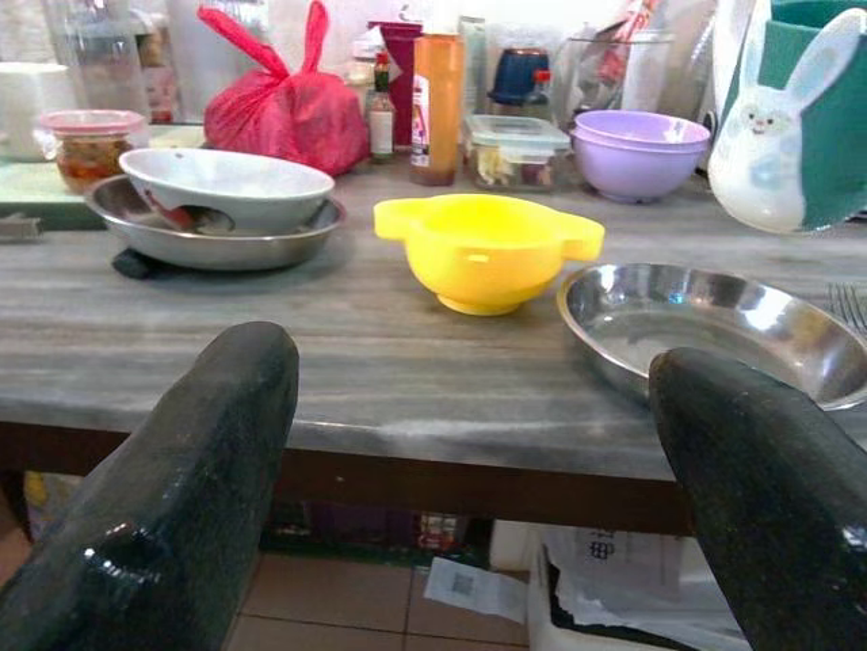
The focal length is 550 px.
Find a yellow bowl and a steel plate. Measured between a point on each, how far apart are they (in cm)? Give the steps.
Yellow bowl: at (485, 248), depth ≈ 31.6 cm
Steel plate: at (718, 319), depth ≈ 34.7 cm
Gap in the image plane ≈ 15.6 cm
Depth gap = 34.7 - 31.6 = 3.1 cm
Total distance = √(gap in the image plane² + depth gap²) = √(15.6² + 3.1²) = 15.9 cm
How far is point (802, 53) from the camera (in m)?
0.23
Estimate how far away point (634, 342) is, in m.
0.33
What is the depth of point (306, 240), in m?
0.39
